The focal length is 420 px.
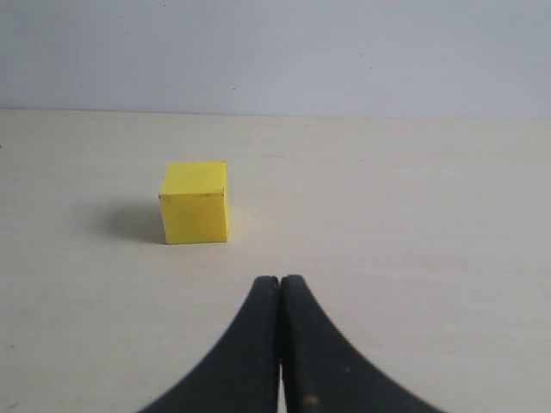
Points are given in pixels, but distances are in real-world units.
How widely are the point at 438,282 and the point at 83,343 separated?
10.85 inches

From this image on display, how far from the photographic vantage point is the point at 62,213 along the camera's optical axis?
1.417 ft

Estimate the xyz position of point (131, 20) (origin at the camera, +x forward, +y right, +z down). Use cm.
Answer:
(59.8, -20.0, -23.7)

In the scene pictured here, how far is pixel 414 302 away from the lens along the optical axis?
0.33 metres

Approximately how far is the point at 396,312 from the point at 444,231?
12.1cm

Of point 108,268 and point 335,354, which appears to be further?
point 108,268

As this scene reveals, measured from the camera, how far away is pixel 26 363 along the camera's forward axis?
284 mm

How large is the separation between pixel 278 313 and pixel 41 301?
0.989ft

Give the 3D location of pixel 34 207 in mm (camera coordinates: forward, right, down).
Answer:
(440, -247, 19)

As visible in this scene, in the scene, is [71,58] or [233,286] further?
[71,58]

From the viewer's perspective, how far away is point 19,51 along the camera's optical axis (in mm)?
627

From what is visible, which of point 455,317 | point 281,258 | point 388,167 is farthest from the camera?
point 388,167

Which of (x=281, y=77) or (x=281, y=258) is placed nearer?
(x=281, y=258)

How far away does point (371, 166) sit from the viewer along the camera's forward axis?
51.6cm

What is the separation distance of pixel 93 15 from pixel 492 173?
0.56 meters

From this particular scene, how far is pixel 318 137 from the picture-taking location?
1.923 ft

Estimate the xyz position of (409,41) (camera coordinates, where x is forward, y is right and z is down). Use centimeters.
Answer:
(59.2, 18.7, -20.5)

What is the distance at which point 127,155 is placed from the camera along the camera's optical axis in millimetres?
540

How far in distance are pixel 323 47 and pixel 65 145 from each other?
374 mm

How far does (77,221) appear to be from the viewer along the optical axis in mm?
421

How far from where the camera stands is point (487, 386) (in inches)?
10.79

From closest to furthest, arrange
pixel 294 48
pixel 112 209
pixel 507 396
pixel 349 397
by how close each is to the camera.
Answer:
pixel 349 397 < pixel 507 396 < pixel 112 209 < pixel 294 48

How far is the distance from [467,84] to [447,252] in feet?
1.11
